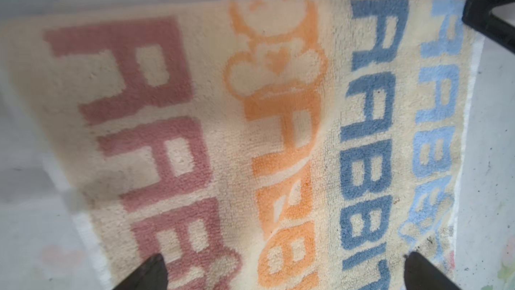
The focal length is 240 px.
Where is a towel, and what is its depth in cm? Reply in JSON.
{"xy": [251, 132], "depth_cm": 13.4}
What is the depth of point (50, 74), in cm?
9.9
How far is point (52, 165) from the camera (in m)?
0.11
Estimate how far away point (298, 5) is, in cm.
12.7
